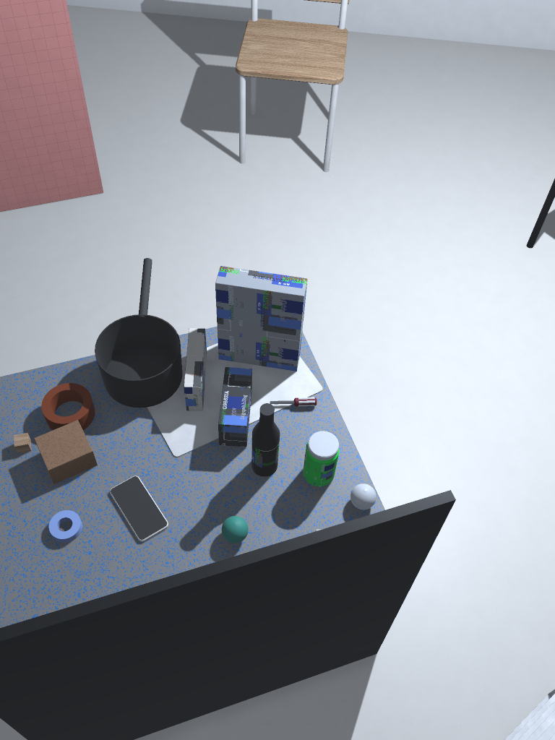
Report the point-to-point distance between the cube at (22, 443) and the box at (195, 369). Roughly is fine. 0.4 meters
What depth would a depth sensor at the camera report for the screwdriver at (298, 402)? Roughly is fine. 1.7 meters
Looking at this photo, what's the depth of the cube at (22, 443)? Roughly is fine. 1.6 meters
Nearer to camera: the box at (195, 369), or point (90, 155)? The box at (195, 369)
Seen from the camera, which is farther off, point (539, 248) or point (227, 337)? Point (539, 248)
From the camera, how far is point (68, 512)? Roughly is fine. 1.6 meters
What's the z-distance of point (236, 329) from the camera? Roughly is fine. 1.7 meters
